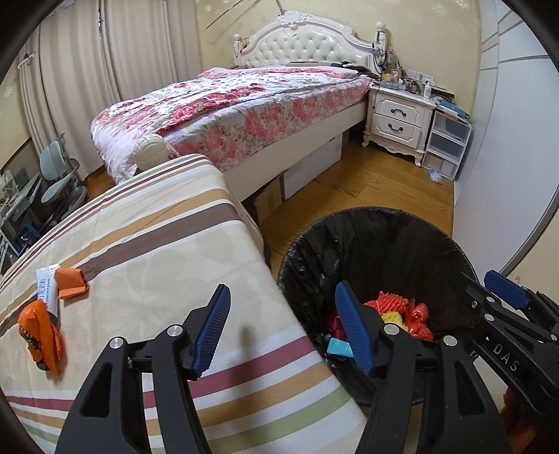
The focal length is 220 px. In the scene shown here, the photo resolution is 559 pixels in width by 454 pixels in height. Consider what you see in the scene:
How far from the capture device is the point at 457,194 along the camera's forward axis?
1150 mm

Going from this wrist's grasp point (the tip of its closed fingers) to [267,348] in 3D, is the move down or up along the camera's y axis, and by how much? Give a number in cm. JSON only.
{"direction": "down", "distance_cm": 3.5}

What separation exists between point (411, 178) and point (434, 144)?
40.0 centimetres

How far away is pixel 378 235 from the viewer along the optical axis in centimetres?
30.1

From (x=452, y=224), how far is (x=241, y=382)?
1.391m

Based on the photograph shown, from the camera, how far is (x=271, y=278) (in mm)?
159

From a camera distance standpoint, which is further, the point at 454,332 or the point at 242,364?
the point at 454,332

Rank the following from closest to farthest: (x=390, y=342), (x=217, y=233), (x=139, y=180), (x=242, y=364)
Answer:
(x=390, y=342), (x=242, y=364), (x=217, y=233), (x=139, y=180)

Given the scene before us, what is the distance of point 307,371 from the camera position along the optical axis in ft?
0.356

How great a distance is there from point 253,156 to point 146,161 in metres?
0.426

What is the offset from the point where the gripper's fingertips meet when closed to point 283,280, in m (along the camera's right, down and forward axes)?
(0.001, 0.014, 0.096)

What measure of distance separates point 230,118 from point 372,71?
1660mm

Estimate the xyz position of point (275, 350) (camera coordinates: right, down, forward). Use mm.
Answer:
(-4, 71, 118)

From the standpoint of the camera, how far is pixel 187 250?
17.4 centimetres

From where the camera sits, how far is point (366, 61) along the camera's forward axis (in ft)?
4.390

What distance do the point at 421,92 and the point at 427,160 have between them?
2.033 ft

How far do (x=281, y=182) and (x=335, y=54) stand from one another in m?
1.579

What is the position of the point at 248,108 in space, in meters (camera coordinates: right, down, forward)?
(-0.116, -0.428, 0.628)

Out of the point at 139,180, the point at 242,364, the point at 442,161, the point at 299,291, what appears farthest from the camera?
the point at 442,161

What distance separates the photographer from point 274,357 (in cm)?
11.5

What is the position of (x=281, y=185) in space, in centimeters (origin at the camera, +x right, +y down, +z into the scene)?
(-0.7, -25.1, 107.1)

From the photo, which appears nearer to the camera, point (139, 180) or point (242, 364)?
point (242, 364)

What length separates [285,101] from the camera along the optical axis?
2.415ft

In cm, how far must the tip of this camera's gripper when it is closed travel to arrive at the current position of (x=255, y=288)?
2.7

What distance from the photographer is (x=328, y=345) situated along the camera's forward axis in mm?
256

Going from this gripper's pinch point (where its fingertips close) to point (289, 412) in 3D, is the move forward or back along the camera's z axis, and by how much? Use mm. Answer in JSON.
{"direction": "back", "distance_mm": 40}

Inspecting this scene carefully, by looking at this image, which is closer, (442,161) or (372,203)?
(372,203)
